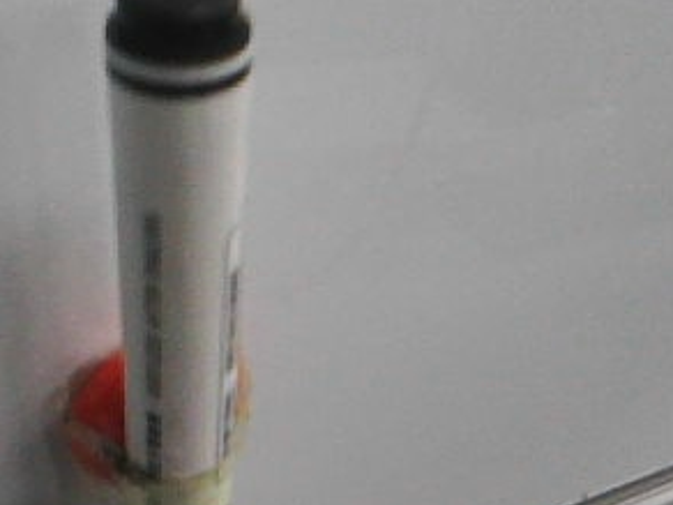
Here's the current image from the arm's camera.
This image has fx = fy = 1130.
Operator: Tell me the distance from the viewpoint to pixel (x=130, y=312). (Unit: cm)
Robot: It's about 13.3 cm away.
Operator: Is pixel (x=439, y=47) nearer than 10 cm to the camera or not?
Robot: No.
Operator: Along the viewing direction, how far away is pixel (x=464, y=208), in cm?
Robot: Close to 19.6 cm.
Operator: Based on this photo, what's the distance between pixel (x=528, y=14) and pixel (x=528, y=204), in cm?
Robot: Approximately 3.8 cm.
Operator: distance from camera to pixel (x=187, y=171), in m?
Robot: I'd estimate 0.117 m.
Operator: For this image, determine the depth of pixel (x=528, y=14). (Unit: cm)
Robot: It's roughly 17.9 cm from the lens.
